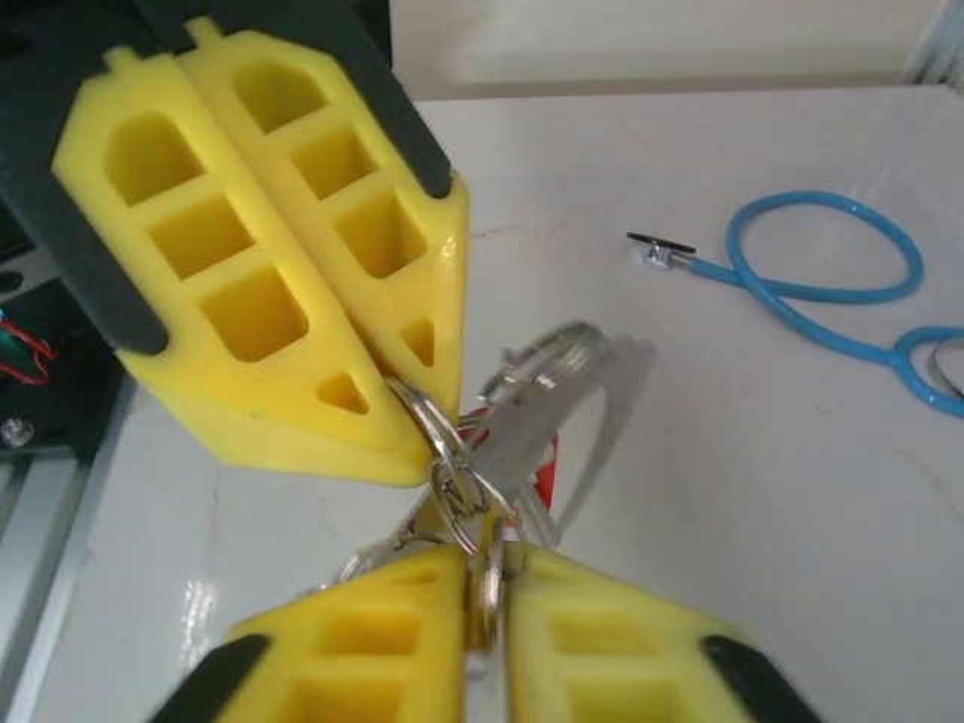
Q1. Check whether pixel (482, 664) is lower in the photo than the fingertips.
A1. yes

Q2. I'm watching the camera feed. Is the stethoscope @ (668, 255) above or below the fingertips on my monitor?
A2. above

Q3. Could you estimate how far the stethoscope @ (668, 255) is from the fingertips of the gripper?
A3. approx 33.5cm

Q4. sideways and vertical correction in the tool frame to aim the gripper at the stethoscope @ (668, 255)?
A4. right by 12.0cm / down by 4.0cm

